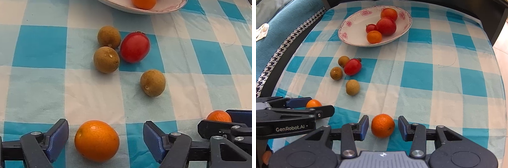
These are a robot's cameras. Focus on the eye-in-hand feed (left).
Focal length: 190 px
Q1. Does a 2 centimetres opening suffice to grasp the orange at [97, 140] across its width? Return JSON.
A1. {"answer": false}

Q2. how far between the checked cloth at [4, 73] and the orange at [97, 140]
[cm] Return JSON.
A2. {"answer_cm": 11.6}

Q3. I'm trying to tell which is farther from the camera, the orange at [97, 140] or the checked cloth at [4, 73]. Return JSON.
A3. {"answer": "checked cloth"}

